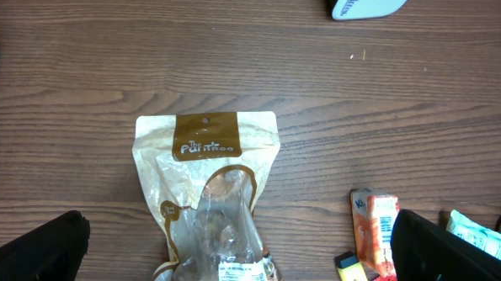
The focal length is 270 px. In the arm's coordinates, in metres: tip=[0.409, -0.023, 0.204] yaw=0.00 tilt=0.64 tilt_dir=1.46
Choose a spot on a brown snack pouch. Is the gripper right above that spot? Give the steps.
Brown snack pouch: pixel (204, 154)
Going straight down, the gripper lands at: (216, 195)
Error right in the picture: about -0.013 m
Error up in the picture: about 0.041 m
Picture right, in the arm's axes = (cos(yaw), sin(yaw)) = (cos(0.00), sin(0.00)) = (1.000, 0.000)
Picture up, in the arm's axes = (-sin(yaw), cos(yaw)) = (0.000, 1.000)
Move = error right * picture right + error up * picture up = -0.013 * (1.000, 0.000) + 0.041 * (0.000, 1.000) = (-0.013, 0.041) m
Target = tip + move = (0.409, -0.023) + (-0.013, 0.041) = (0.396, 0.018) m
Distance to move = sqrt((-0.013)^2 + 0.041^2) = 0.043 m
Lined up (within 0.02 m)? 0.043 >= 0.02, so no
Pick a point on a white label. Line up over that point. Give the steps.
White label: pixel (236, 268)
Going straight down, the gripper lands at: (216, 195)
Error right in the picture: about 0.020 m
Error up in the picture: about -0.069 m
Picture right, in the arm's axes = (cos(yaw), sin(yaw)) = (cos(0.00), sin(0.00)) = (1.000, 0.000)
Picture up, in the arm's axes = (-sin(yaw), cos(yaw)) = (0.000, 1.000)
Move = error right * picture right + error up * picture up = 0.020 * (1.000, 0.000) + (-0.069) * (0.000, 1.000) = (0.020, -0.069) m
Target = tip + move = (0.409, -0.023) + (0.020, -0.069) = (0.429, -0.092) m
Distance to move = sqrt(0.020^2 + (-0.069)^2) = 0.072 m
Lined up before moving (within 0.02 m)? 0.072 >= 0.02, so no
